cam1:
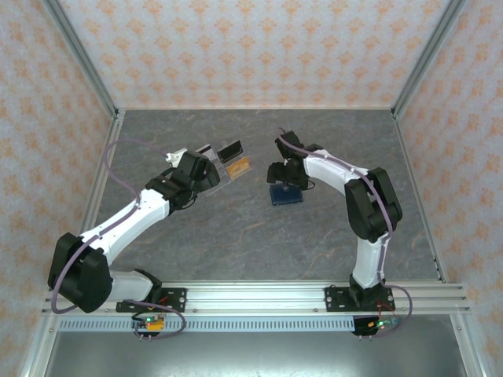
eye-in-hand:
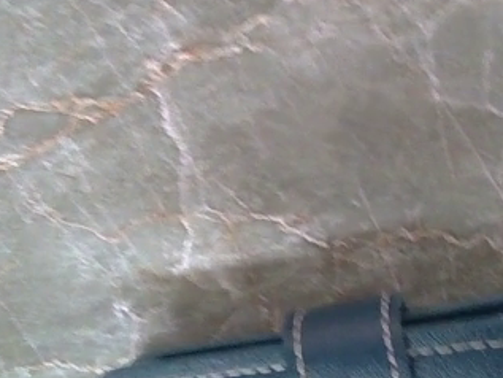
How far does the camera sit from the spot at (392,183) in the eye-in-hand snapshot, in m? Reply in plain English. It's roughly 0.119m from the lens.
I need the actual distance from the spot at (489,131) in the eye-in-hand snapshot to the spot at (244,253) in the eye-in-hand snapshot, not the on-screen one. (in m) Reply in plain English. 0.055m
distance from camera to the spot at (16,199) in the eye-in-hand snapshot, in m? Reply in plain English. That's 0.144m.
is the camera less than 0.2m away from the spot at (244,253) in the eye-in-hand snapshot yes
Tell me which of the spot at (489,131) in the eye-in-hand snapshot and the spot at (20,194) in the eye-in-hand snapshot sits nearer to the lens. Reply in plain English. Pretty sure it's the spot at (489,131) in the eye-in-hand snapshot.
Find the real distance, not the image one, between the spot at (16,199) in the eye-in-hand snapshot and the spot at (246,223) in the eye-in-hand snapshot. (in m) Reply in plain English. approx 0.053m
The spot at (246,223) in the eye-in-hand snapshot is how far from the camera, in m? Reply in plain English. I'd say 0.129m.
